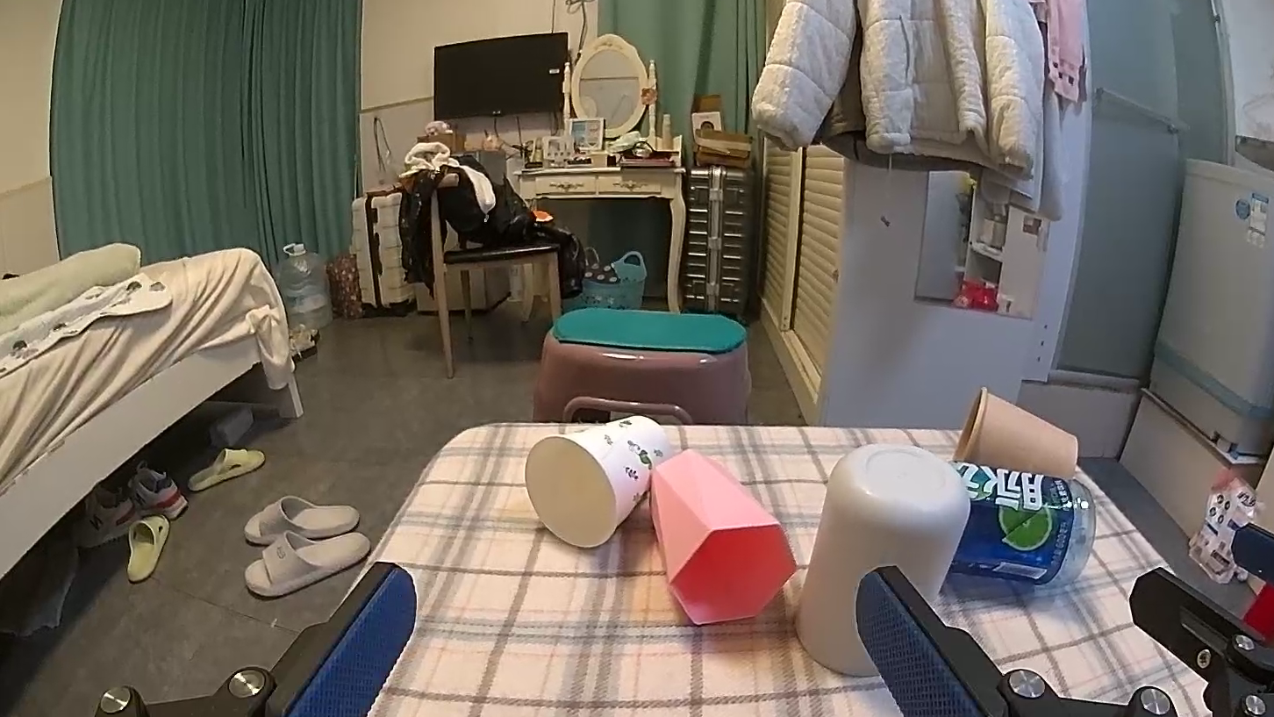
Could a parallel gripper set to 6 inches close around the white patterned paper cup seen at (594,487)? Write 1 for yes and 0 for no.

1

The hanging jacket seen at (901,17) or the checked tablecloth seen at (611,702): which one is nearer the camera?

checked tablecloth

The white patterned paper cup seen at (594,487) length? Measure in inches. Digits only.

3.7

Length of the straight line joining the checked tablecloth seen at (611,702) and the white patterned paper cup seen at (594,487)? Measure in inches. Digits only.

4.9

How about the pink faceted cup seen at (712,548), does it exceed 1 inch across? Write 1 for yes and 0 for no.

1

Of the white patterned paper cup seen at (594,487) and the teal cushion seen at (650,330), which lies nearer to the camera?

white patterned paper cup

